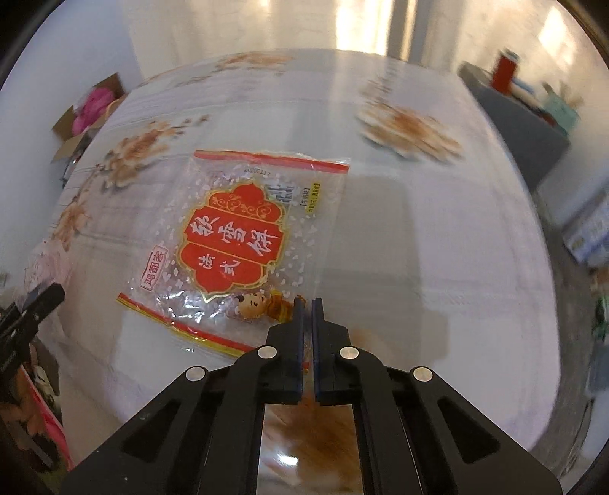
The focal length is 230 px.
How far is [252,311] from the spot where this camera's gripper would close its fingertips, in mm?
40

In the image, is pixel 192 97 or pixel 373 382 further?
pixel 192 97

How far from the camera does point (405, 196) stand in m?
0.184

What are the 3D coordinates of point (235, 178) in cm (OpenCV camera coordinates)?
(-6.7, -6.4, 19.2)

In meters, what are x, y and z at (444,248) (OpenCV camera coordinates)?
(0.104, -0.001, 0.162)

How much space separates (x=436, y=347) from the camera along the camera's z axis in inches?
5.12

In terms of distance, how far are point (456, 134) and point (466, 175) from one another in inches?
3.05

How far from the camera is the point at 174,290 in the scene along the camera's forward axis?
0.486 feet

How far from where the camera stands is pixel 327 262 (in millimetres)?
159

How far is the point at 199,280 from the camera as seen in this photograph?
0.149m

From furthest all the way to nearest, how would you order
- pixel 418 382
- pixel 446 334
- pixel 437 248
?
pixel 437 248
pixel 446 334
pixel 418 382

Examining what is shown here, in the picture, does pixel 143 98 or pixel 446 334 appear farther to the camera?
pixel 143 98

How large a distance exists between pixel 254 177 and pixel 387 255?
127mm

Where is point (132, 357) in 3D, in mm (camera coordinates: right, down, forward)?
(-137, 82, 126)

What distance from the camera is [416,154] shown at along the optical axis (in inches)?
8.14

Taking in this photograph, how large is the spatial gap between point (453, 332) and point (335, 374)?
0.364 ft

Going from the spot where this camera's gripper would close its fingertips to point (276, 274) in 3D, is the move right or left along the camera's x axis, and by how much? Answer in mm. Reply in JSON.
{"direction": "left", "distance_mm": 24}

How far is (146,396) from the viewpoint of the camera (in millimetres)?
114

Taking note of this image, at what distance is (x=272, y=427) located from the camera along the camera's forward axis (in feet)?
0.364

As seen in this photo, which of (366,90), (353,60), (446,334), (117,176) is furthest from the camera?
(353,60)

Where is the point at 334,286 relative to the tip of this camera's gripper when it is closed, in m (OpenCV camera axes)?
(0.014, -0.013, 0.023)

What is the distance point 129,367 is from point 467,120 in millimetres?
474

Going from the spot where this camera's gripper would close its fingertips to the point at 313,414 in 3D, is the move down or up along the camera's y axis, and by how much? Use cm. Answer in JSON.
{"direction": "down", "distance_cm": 6.1}

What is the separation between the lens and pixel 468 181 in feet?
0.635

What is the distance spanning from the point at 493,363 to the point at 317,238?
168mm

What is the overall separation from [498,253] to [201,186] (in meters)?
0.275

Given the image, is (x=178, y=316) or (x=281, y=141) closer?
(x=178, y=316)
